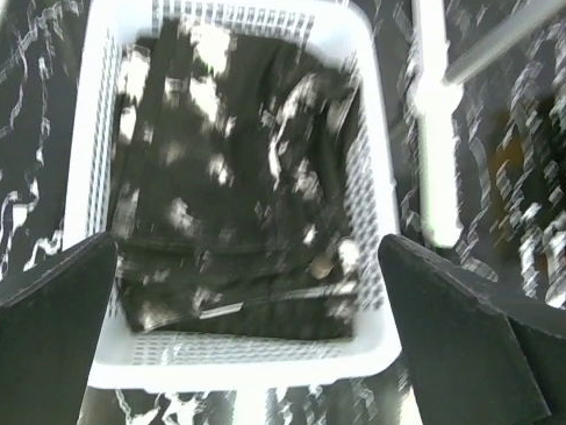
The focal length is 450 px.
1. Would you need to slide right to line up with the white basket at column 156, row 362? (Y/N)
N
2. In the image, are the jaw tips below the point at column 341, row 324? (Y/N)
N.
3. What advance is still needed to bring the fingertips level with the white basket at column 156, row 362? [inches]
Around 1.2 in forward.
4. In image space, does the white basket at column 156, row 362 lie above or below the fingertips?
The white basket at column 156, row 362 appears below the fingertips in the camera image.
